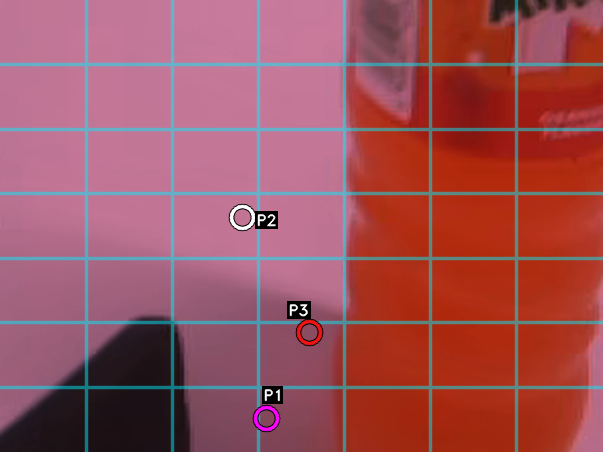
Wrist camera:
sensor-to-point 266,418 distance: 218 millimetres
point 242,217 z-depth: 261 millimetres
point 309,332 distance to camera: 234 millimetres
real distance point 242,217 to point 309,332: 41 millimetres
